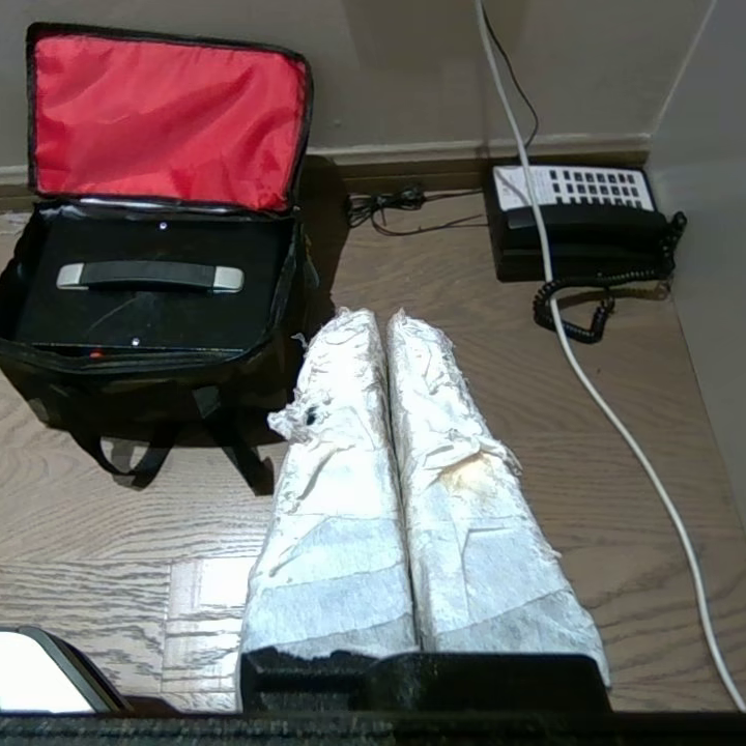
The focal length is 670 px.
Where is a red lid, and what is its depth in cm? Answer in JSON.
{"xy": [167, 112], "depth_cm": 73.5}
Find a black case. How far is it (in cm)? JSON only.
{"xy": [130, 361], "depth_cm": 64.7}
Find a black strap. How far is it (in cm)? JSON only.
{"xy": [143, 472], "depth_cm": 75.8}
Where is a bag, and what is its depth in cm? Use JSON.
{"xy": [148, 296], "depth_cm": 69.3}
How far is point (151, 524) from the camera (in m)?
0.74
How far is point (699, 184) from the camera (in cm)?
76.1
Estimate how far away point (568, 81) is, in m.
0.79
